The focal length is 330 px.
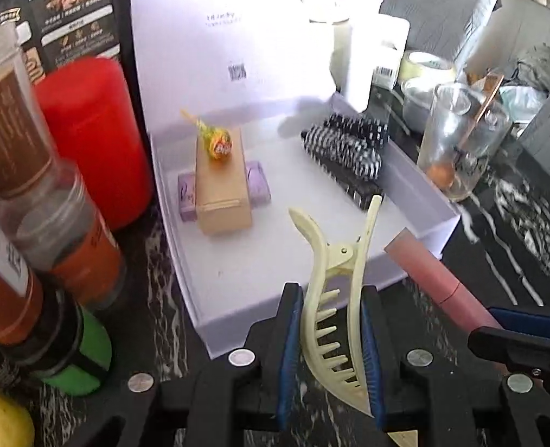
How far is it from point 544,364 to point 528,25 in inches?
96.49

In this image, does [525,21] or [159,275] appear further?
[525,21]

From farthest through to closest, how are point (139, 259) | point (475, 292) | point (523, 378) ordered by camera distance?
point (139, 259), point (475, 292), point (523, 378)

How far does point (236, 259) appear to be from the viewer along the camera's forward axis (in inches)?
11.38

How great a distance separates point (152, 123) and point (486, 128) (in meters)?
0.33

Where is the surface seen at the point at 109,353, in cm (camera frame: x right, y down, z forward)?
(-13.3, 10.2, 22.5)

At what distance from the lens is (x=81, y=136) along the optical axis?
0.23 meters

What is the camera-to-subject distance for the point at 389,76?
479 mm

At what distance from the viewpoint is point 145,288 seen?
275mm

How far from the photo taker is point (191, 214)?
0.31 meters

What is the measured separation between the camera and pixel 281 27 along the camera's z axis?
0.36m

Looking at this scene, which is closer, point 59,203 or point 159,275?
point 59,203

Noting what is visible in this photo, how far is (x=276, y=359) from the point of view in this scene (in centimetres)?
8.2

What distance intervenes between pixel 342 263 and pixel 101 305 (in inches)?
9.07

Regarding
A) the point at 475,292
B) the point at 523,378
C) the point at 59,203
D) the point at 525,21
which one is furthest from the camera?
the point at 525,21

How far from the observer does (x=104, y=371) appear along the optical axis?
0.21m

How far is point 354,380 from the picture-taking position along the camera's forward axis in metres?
0.11

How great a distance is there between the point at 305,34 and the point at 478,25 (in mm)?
400

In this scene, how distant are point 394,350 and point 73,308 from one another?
0.680 ft

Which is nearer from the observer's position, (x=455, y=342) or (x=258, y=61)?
(x=455, y=342)

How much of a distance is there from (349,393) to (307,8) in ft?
1.44

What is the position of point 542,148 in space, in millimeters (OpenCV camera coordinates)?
(518, -144, 484)

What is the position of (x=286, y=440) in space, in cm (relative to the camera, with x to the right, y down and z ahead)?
(0.2, 14.9, 19.5)
